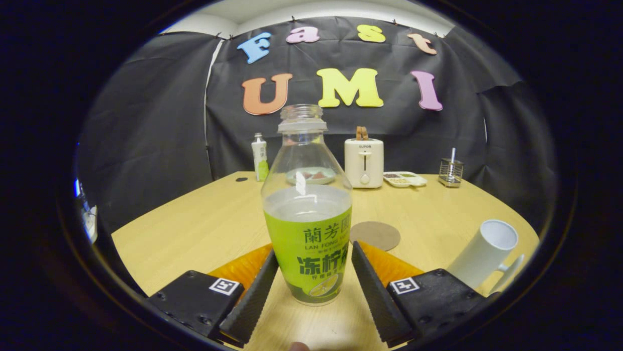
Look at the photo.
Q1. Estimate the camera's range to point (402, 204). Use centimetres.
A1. 35.1 centimeters

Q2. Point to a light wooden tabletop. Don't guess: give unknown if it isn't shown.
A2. (203, 227)

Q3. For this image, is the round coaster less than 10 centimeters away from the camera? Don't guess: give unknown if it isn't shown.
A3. no

